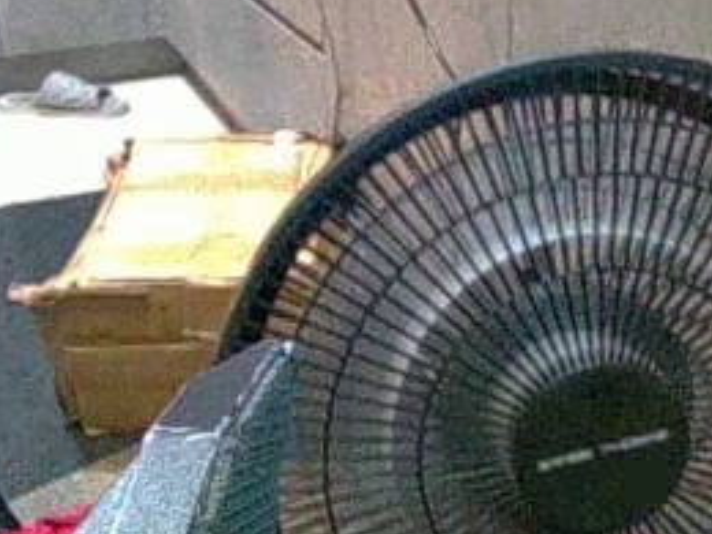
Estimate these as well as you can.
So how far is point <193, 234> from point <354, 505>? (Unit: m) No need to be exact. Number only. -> 0.79
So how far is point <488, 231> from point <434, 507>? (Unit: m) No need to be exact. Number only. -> 0.12
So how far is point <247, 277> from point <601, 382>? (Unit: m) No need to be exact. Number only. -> 0.16
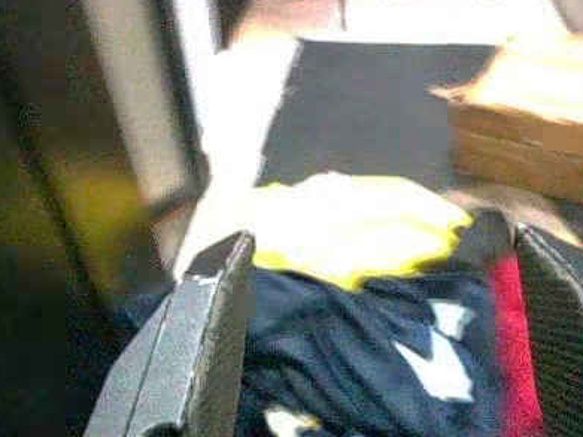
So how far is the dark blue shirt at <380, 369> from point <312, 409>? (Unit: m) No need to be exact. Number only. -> 0.06
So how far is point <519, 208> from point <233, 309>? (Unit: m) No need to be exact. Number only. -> 1.29
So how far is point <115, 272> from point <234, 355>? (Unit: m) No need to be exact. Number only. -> 0.37
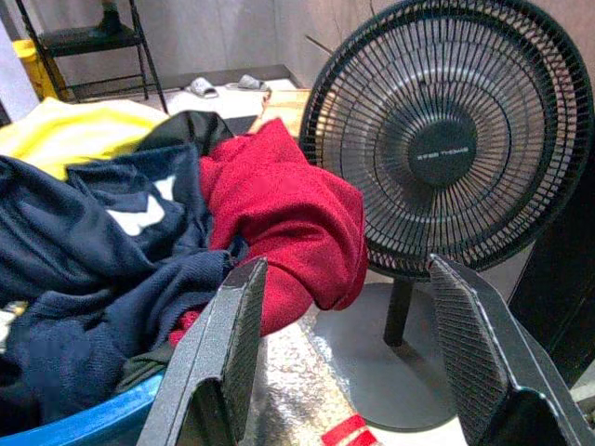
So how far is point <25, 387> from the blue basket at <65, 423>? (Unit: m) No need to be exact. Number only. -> 0.04
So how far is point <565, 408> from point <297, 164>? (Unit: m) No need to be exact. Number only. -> 0.23
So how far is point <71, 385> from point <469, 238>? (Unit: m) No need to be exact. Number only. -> 0.48
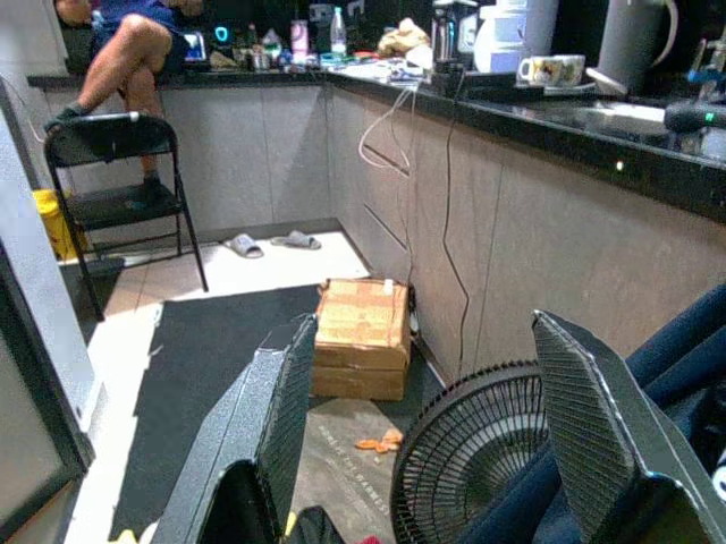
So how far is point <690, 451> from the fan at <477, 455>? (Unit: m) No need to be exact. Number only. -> 0.54
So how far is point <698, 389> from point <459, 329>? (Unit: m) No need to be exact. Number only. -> 1.02
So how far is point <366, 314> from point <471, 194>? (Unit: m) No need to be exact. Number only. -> 0.48
